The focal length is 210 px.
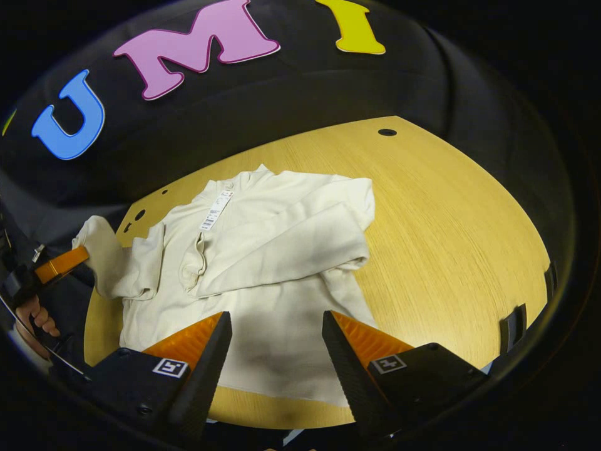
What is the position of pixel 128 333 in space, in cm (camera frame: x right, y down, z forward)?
(-31.8, 23.9, 21.9)

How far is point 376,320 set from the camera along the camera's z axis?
0.207 m

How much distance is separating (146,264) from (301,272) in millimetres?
332

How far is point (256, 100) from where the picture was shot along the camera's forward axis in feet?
1.443

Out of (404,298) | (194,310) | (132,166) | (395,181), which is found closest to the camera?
(404,298)

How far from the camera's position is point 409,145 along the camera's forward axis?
445 mm

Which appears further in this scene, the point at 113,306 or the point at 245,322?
the point at 113,306

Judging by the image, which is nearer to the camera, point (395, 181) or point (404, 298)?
point (404, 298)

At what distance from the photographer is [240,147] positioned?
23.08 inches

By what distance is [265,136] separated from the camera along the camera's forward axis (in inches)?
22.64

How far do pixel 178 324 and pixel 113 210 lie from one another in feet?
2.277

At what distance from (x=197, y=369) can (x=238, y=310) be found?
18.5 cm

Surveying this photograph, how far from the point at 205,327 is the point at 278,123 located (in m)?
0.612

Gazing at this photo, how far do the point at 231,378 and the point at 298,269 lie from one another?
0.187 meters

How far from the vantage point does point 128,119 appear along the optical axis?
31.7 cm

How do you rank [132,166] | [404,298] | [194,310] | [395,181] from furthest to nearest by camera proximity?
[132,166], [395,181], [194,310], [404,298]

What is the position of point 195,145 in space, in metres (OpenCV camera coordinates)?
(-0.313, -0.285, 0.511)

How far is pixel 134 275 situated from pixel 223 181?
0.346 metres

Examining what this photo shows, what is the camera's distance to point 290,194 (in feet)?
1.297

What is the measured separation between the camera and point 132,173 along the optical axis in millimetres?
484

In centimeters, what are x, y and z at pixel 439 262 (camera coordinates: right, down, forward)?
(20.3, 5.6, 23.4)

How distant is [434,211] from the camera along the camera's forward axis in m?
0.292

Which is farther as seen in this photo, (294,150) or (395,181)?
(294,150)
